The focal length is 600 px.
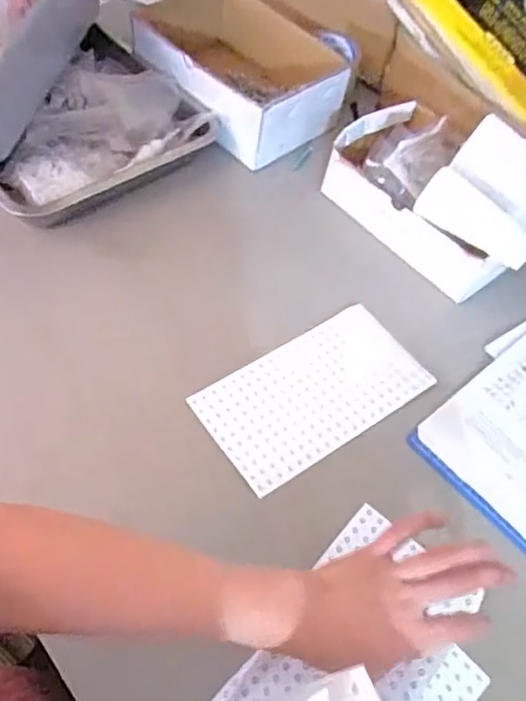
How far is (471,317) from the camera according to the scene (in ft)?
2.339

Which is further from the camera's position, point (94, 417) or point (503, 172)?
point (94, 417)

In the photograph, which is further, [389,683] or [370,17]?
[370,17]

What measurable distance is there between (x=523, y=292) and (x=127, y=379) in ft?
1.668

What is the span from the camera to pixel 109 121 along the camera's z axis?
741 millimetres

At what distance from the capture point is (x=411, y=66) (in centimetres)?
84.8

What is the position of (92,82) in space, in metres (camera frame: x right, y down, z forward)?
(-0.216, -0.336, 0.773)

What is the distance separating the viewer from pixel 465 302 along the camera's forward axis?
0.719 meters

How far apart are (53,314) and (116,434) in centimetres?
19.0

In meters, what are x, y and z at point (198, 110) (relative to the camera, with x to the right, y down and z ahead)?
(-0.081, -0.299, 0.772)

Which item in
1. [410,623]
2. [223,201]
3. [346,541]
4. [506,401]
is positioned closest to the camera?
[410,623]

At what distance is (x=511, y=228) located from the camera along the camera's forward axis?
639mm

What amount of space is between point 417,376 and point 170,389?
34.2 centimetres

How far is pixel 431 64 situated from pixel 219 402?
563mm

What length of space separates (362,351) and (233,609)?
333mm

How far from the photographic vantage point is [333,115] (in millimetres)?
869

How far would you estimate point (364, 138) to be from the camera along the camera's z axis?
79.3 cm

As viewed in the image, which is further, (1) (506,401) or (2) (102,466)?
(2) (102,466)

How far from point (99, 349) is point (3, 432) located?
0.612 ft

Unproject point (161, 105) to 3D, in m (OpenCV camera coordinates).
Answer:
(-0.133, -0.316, 0.798)

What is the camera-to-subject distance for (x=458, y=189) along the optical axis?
0.651 m

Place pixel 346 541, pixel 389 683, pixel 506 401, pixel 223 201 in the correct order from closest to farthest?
1. pixel 389 683
2. pixel 346 541
3. pixel 506 401
4. pixel 223 201

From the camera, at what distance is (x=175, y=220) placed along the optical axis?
780 millimetres
